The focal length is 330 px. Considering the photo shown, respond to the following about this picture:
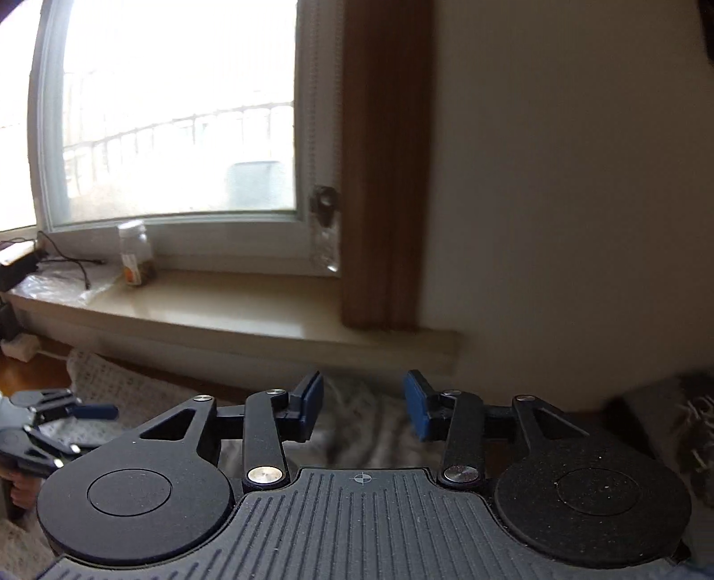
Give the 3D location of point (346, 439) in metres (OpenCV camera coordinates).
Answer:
(-0.019, 0.145, 0.302)

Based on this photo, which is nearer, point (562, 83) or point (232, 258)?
point (562, 83)

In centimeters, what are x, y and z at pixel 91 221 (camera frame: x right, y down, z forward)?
(-51.1, -13.2, 45.1)

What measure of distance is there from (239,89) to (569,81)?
1.283 feet

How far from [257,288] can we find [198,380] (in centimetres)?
15.3

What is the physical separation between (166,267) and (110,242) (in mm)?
133

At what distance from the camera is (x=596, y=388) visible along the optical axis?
13.37 inches

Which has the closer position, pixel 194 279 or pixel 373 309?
pixel 373 309

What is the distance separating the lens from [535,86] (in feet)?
0.717

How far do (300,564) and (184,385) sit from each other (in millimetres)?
426

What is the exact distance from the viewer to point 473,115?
23.2cm

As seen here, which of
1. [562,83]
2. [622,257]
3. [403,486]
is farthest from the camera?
[622,257]

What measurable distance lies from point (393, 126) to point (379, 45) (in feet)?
0.235

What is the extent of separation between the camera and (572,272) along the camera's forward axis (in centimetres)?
27.8

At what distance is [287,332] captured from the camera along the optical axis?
314mm

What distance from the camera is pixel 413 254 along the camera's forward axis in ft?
0.926

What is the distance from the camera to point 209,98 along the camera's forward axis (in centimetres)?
36.8

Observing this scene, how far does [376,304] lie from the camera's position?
0.308m

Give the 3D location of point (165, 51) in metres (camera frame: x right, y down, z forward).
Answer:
(-0.300, -0.361, 0.331)

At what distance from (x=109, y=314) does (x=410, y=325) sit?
0.364m

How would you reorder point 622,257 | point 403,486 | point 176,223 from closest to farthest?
point 403,486 → point 622,257 → point 176,223

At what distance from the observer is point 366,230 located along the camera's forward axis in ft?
0.916

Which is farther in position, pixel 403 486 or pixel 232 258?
pixel 232 258
